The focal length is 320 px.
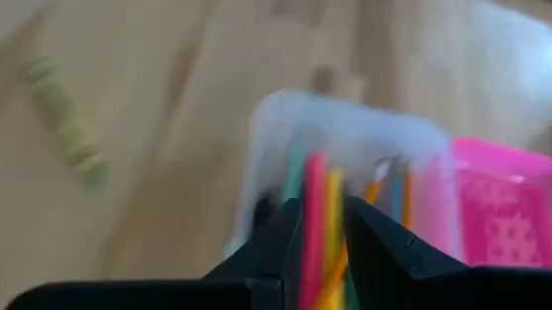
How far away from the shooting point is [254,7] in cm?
26.7

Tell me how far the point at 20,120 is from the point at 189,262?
128 millimetres

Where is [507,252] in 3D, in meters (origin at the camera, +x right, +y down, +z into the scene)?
(0.171, 0.071, 0.228)

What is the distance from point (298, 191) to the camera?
20.9cm

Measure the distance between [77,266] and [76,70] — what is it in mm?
121

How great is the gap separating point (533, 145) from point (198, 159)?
0.959 feet

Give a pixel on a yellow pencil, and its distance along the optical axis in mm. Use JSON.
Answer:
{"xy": [334, 209], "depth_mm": 202}

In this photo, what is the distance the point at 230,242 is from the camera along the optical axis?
19.1cm

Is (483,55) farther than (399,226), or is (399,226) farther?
(483,55)

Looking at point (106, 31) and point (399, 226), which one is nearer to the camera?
point (399, 226)

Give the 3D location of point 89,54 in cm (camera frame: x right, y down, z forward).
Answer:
(-12.3, -6.6, 21.7)

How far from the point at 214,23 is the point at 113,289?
246 millimetres

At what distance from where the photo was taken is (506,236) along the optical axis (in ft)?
0.77

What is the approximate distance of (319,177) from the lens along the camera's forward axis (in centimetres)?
21.0

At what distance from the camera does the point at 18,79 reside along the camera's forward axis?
0.20 m

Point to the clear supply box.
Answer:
[354,134]

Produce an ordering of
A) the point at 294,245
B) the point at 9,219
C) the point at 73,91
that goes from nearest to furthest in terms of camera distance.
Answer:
the point at 294,245 → the point at 9,219 → the point at 73,91

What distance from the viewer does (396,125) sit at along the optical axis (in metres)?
0.21

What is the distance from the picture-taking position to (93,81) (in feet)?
0.69
